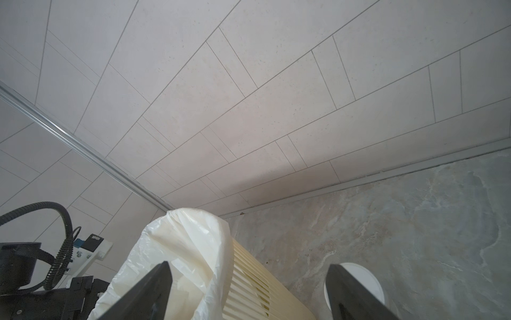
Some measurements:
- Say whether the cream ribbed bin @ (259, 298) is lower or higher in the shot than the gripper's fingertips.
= lower
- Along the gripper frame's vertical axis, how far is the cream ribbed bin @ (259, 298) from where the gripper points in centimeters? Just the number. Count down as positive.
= 13.7
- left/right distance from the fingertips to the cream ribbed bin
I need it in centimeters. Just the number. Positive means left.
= -1.3
